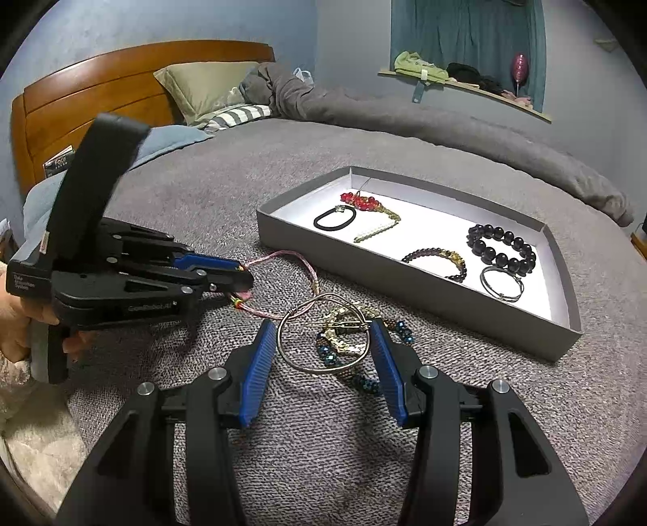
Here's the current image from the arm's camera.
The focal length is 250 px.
From the lens, the surface at column 331, row 451 is about 103 mm away.
Measured in 3D, the distance from the surface at column 331, row 451 to the surface at column 322, row 211 is 246 mm.
The surface at column 521, row 210 appears at a camera distance of 325 mm.
The estimated depth of the surface at column 322, row 211 from the camera is 290 mm.
In this image, the depth of the surface at column 364, row 123 is roughly 762 mm.
Between the surface at column 383, row 425 and the surface at column 388, row 396, the more distant from the lens is the surface at column 383, row 425.
